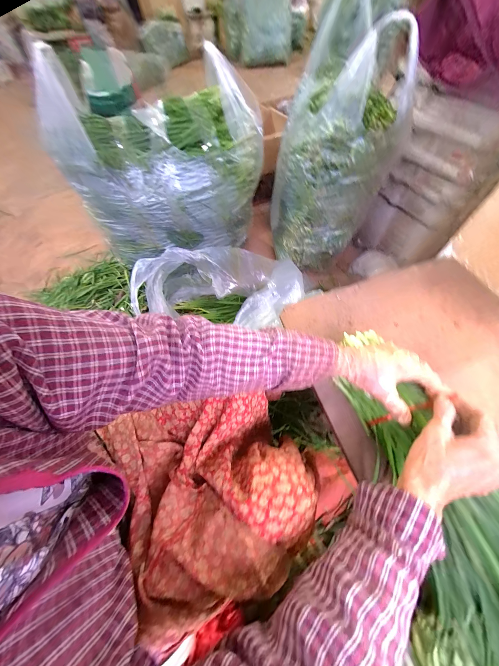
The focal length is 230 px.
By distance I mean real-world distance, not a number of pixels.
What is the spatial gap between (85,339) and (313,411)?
68.0cm

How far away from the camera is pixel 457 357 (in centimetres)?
42.7

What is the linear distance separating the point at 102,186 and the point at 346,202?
733mm

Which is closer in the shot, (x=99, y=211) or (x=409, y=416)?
(x=409, y=416)

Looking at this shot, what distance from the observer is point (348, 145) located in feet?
1.995

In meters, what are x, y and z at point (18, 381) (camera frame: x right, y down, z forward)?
(-0.166, 0.035, 0.164)

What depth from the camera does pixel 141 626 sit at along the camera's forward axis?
9.94 inches

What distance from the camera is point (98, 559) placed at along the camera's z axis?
223mm

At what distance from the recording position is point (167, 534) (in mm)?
273

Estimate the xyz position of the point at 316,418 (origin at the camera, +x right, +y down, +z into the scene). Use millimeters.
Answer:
(212, 268, 717)

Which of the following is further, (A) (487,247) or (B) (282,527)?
(A) (487,247)

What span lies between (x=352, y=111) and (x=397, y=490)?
77.4 centimetres

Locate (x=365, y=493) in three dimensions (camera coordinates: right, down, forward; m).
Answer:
(0.139, 0.192, 0.271)

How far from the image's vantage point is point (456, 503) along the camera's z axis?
282 millimetres

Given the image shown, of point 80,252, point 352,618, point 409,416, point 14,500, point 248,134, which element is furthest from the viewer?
point 80,252

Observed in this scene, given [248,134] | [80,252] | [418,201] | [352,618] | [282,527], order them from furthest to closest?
[80,252]
[418,201]
[248,134]
[282,527]
[352,618]

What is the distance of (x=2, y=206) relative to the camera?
5.571 feet

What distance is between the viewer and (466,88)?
0.564 meters

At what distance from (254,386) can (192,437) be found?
0.399 ft

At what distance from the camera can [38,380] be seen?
17.6 centimetres

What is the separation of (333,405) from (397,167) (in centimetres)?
85.4

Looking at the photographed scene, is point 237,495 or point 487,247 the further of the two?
point 487,247

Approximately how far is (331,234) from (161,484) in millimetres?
885
